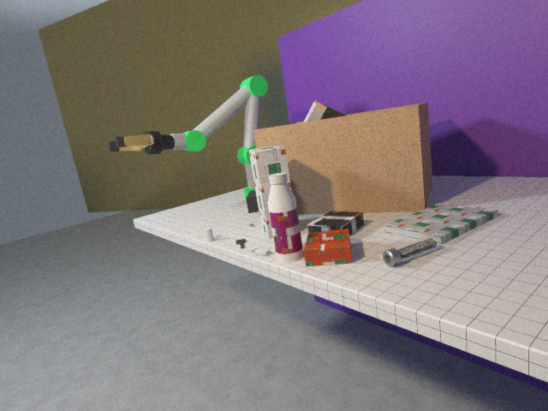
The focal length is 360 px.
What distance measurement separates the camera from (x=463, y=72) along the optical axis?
0.983 meters

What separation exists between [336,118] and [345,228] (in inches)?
10.34

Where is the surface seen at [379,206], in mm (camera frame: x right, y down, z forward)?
(235, 3, 808)

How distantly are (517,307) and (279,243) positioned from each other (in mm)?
336

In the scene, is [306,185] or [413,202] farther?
[306,185]

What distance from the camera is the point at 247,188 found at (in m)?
1.184

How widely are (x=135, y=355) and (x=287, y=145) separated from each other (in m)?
1.183

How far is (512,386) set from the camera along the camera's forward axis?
3.501 ft

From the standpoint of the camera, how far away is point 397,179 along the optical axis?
775mm

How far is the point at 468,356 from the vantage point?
1191mm

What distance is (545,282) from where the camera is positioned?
42.6cm

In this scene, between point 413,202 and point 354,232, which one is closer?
point 354,232

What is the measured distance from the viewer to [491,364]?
113.6 centimetres

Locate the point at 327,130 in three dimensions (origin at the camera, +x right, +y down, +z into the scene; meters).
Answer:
(0.120, -0.168, 0.814)

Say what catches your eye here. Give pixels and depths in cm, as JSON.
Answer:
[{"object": "box", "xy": [328, 248], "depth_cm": 56.6}, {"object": "bottle", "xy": [284, 220], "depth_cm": 59.3}, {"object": "bolt", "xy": [396, 256], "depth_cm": 52.2}, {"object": "book", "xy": [441, 222], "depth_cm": 64.7}]

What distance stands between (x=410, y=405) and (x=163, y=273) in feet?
5.796

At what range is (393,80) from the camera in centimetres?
114.5

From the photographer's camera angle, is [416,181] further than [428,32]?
No
